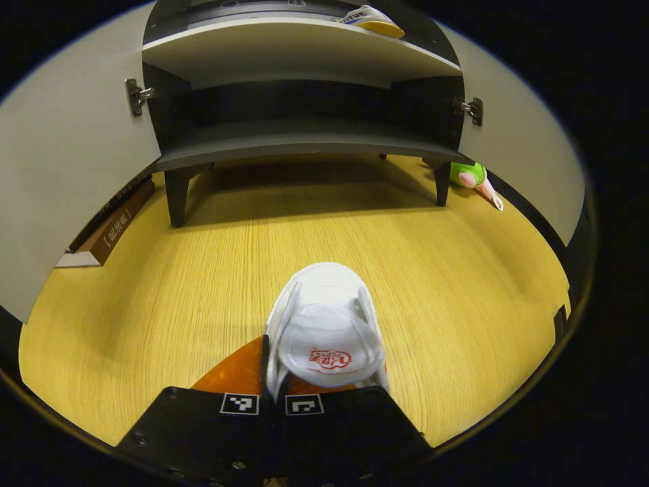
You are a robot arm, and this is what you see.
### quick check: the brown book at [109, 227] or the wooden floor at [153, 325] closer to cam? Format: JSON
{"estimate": "wooden floor"}

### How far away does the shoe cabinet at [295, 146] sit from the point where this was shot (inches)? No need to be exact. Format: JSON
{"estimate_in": 9}

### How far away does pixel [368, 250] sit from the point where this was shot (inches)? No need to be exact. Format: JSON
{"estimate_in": 11}

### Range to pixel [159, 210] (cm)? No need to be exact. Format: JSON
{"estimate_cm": 31}

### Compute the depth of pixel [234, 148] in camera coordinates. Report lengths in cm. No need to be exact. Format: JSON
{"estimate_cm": 20}

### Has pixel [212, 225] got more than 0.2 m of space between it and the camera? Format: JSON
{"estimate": true}

